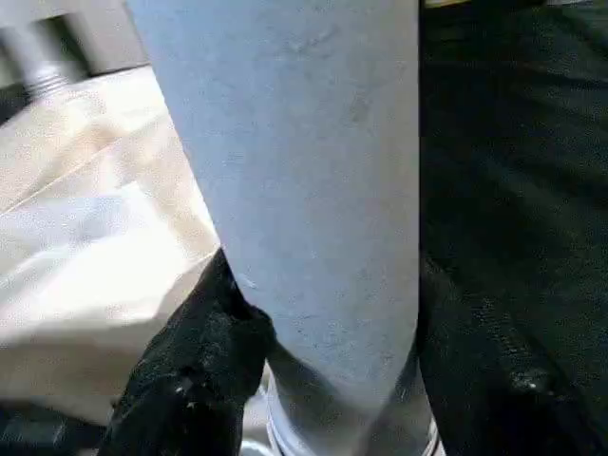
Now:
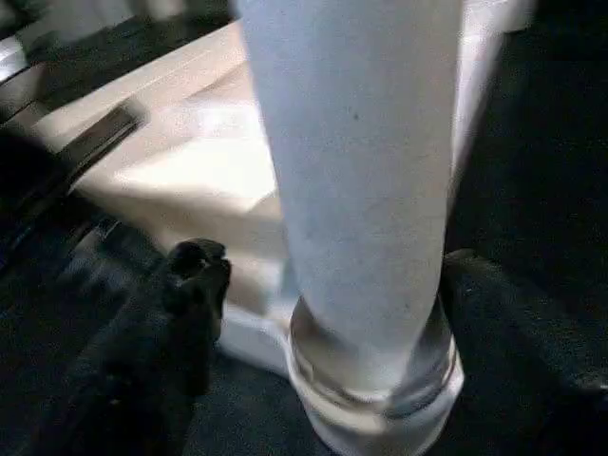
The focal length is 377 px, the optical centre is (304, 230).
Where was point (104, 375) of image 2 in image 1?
on the gripper
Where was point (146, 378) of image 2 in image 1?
on the gripper
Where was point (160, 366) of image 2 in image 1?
on the gripper
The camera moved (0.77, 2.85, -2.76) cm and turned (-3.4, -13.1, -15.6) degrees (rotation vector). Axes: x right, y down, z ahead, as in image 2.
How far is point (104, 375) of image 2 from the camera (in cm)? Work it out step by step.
Match in image 1: it moves with the camera, so can't triangulate
Estimated depth ≈ 5.5 cm
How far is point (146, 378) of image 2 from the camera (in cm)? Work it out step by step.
Match in image 1: it moves with the camera, so can't triangulate
Estimated depth ≈ 5.9 cm
